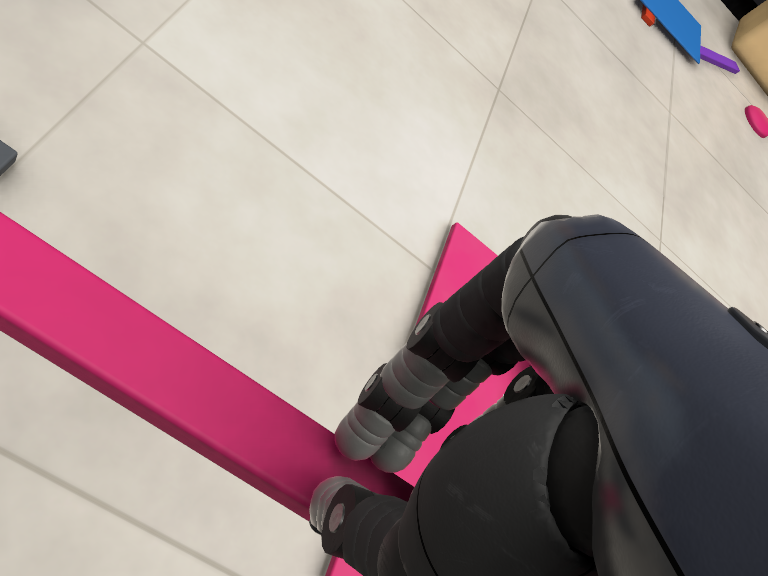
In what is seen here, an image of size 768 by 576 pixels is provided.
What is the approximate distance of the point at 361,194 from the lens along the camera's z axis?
58.0cm

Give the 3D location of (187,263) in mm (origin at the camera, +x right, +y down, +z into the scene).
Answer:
(-136, -17, 456)

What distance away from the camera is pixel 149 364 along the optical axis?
17.7 centimetres

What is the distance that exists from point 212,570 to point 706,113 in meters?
1.11

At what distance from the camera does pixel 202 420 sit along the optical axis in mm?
179

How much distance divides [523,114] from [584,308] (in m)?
0.73

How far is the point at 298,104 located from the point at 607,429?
0.53 meters

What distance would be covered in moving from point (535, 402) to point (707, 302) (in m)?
0.03

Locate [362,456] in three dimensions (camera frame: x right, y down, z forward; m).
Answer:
(-0.006, 0.049, 0.191)

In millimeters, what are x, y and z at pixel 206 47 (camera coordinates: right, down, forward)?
(-145, -197, 541)

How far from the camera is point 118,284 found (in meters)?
0.42

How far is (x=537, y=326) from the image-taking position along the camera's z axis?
118mm

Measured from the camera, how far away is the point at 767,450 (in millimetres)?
72

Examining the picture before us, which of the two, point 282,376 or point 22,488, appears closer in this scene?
point 22,488

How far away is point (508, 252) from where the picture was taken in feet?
0.49

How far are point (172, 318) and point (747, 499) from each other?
40.5 centimetres

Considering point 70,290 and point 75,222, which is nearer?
point 70,290

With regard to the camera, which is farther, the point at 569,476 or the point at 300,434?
the point at 300,434

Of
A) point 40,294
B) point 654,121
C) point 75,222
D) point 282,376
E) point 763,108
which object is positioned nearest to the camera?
point 40,294

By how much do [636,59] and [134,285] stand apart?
3.019 ft

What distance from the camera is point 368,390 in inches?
7.37

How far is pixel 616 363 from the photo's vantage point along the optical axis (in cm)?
9.6

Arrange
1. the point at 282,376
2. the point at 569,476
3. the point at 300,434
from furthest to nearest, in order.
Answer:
the point at 282,376
the point at 300,434
the point at 569,476
